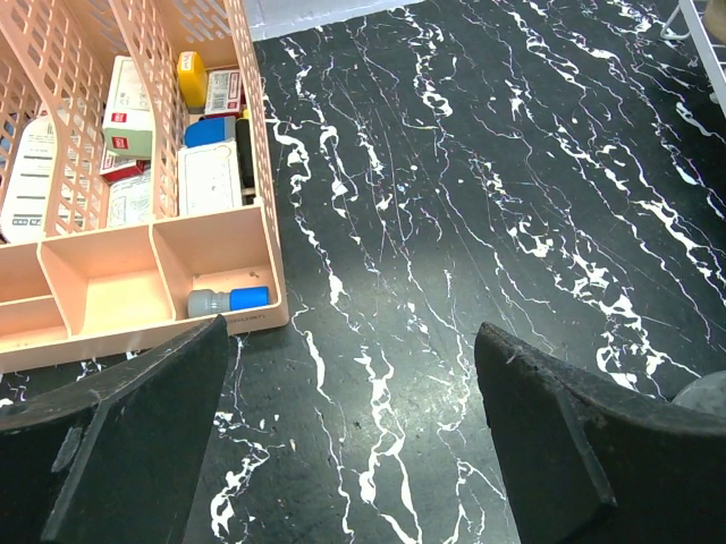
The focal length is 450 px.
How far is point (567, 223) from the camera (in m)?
0.419
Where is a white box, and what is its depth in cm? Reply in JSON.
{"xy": [210, 184], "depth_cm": 39.8}
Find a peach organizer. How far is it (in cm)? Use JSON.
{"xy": [89, 291], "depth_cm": 36.7}
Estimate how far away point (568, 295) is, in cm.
38.6
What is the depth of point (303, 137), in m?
0.476
